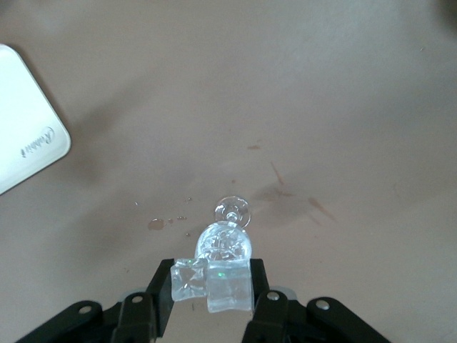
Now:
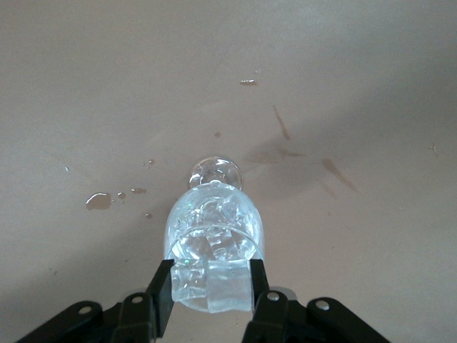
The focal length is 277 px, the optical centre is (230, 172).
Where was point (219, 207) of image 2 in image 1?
[227, 235]
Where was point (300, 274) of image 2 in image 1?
[297, 281]
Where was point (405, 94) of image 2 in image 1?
[368, 152]
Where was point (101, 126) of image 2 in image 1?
[158, 176]
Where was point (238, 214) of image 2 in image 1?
[239, 239]
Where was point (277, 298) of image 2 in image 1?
on the gripper
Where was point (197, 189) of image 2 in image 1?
[214, 225]
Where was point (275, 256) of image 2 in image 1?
[277, 266]
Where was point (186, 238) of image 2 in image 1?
[207, 253]
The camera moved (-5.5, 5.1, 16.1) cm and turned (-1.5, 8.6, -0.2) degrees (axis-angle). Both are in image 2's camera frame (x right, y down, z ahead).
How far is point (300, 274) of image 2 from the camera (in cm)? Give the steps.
In image 1: (297, 281)
Lens distortion: small
Without the rotation = (297, 281) rotated by (1.5, -8.6, 0.2) degrees = (253, 270)
Shift in x = 253 - 300 = -47 px
Pixels from centre = 253 - 230 = 23 px
Depth = (focal length * move right - pixels from centre * move ahead) / shift = (277 * (-5.5) - 23 * 16.1) / (-47) = (-1523.5 - 370.3) / (-47) = -1893.8 / (-47) = 40.3 cm
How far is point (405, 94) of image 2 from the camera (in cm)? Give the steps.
In image 1: (368, 152)
Lens distortion: small
Without the rotation = (368, 152) rotated by (1.5, -8.6, 0.2) degrees = (320, 146)
Shift in x = 320 - 405 = -85 px
Pixels from centre = 320 - 230 = 90 px
Depth = (focal length * move right - pixels from centre * move ahead) / shift = (277 * (-5.5) - 90 * 16.1) / (-85) = (-1523.5 - 1449) / (-85) = -2972.5 / (-85) = 35.0 cm
